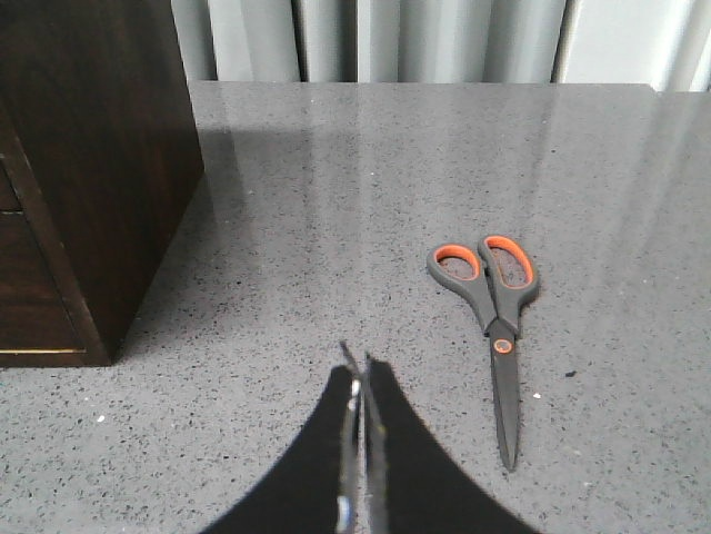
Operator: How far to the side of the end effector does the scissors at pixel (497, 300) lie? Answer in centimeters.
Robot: right 9.7
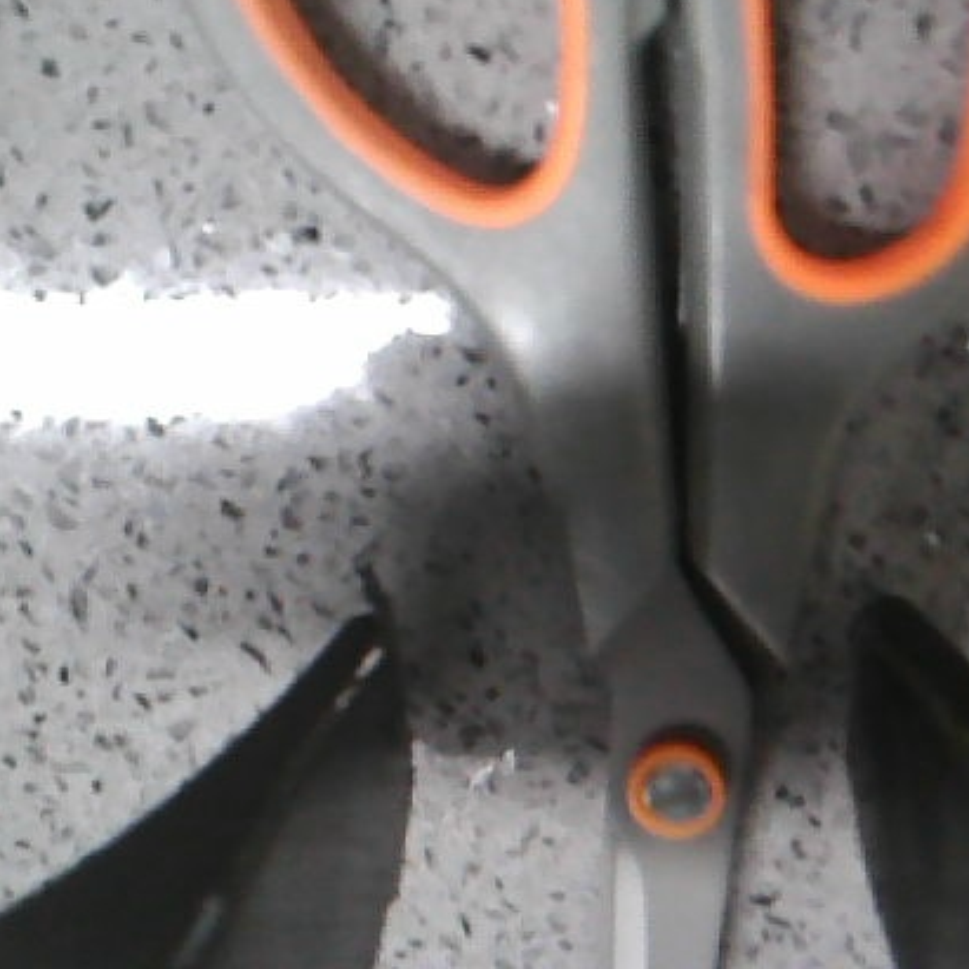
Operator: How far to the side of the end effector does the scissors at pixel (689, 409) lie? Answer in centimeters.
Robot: right 0.6
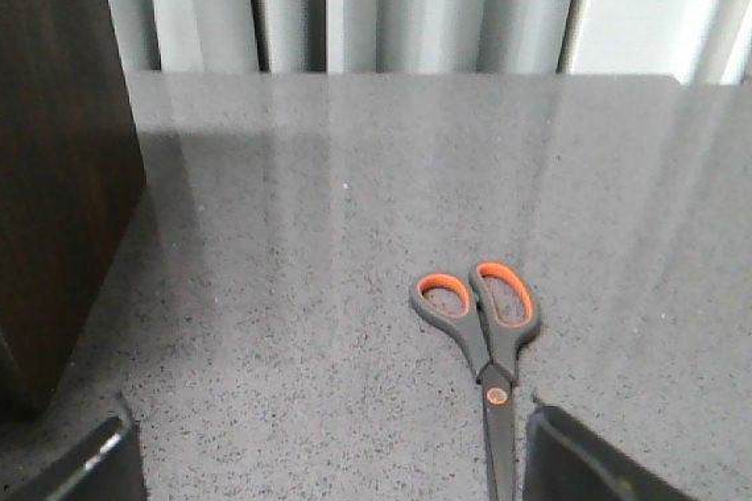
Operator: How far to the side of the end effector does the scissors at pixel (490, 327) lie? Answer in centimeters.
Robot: right 9.6
